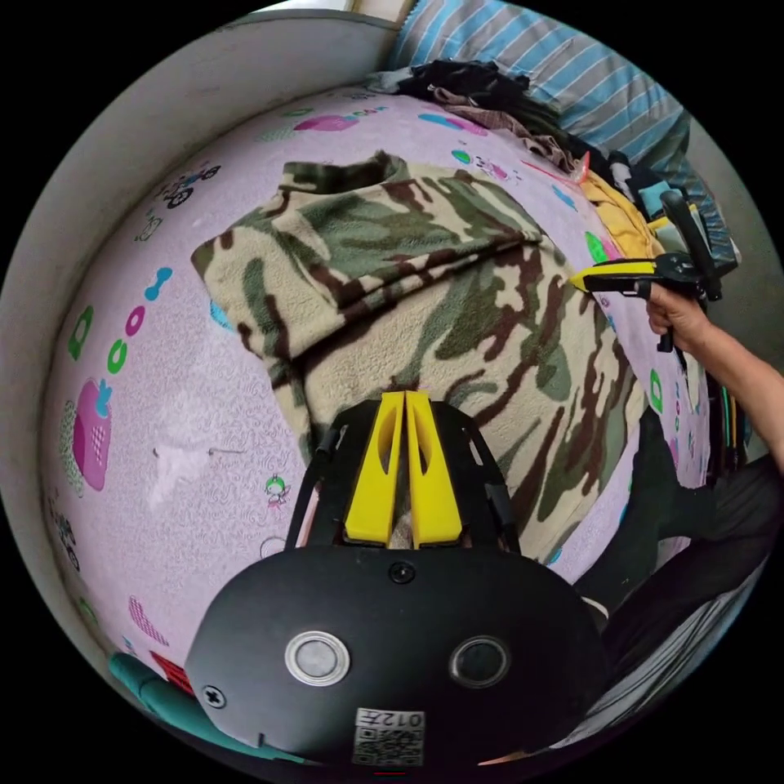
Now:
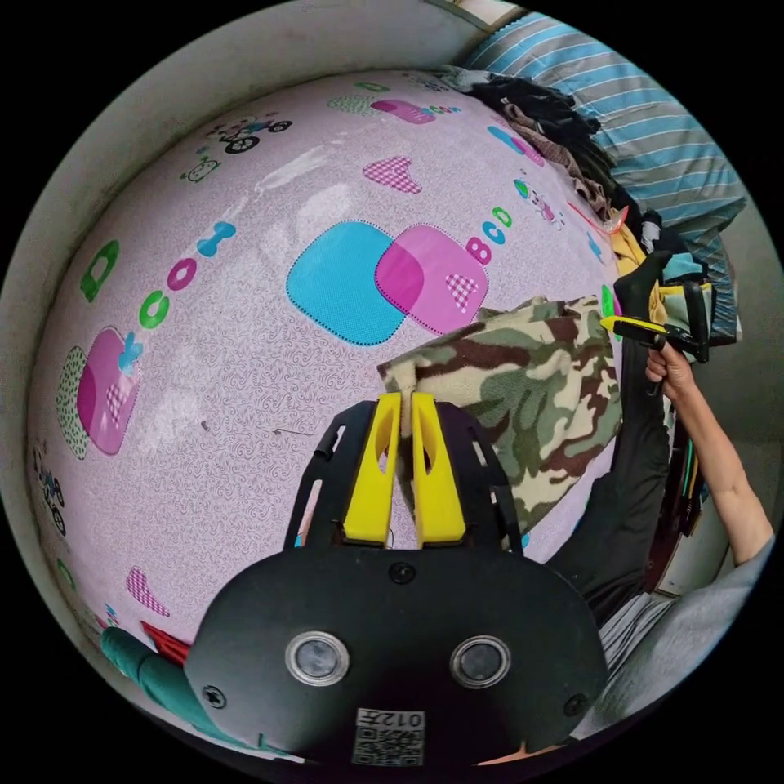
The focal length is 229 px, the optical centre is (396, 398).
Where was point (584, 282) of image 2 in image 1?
[561, 231]
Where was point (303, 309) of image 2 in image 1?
[225, 324]
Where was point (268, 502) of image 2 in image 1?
[216, 530]
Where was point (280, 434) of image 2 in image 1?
[215, 456]
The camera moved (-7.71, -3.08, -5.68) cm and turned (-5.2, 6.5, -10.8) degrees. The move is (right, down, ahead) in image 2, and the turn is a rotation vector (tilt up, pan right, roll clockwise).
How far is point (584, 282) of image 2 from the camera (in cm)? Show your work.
In image 1: (561, 231)
Lens distortion: too large to triangulate
Depth by eye: about 37.7 cm
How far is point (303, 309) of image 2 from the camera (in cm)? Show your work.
In image 1: (225, 324)
Lens distortion: too large to triangulate
Depth by eye: about 21.6 cm
